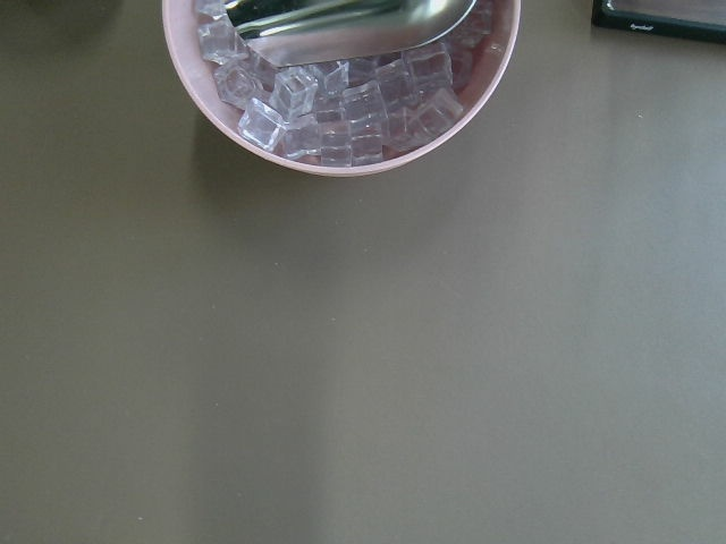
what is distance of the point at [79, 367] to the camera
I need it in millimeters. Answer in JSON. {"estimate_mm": 369}
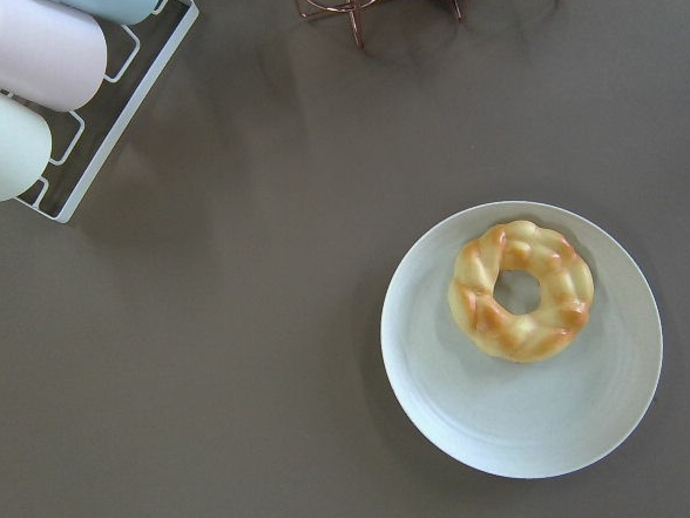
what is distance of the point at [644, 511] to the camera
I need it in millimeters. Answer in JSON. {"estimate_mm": 385}
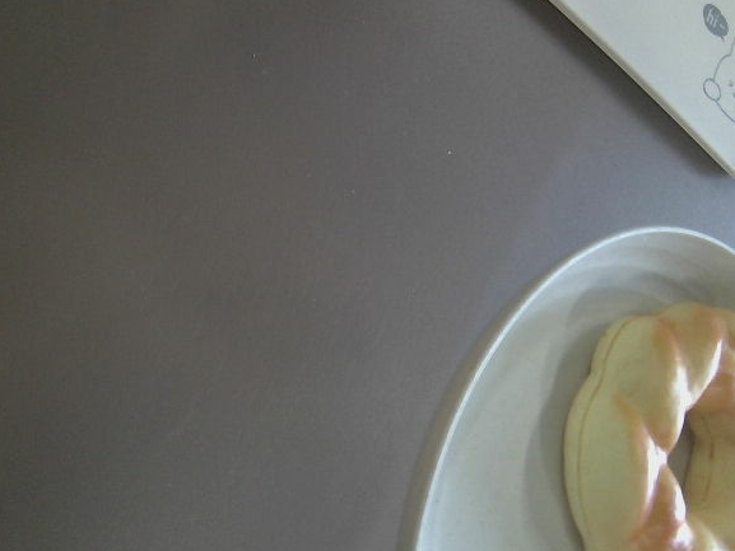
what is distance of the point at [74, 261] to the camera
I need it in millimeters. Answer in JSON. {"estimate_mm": 251}
